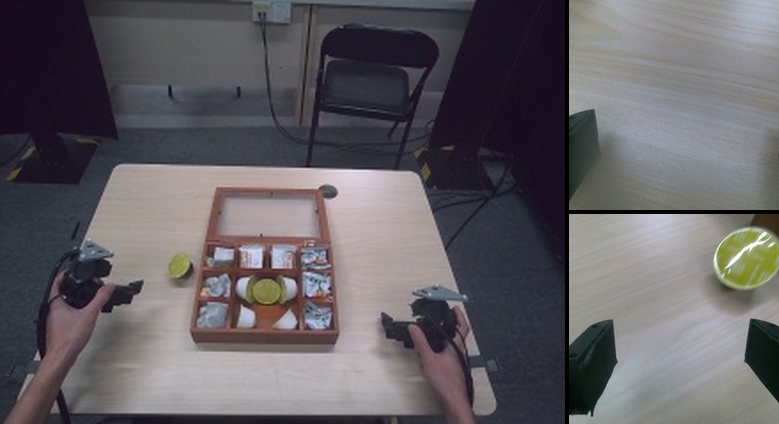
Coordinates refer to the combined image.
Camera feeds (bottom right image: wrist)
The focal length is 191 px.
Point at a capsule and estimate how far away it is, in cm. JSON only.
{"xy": [748, 258], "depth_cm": 15.4}
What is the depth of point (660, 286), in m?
0.187
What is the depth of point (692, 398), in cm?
14.2
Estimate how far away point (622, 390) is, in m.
0.146
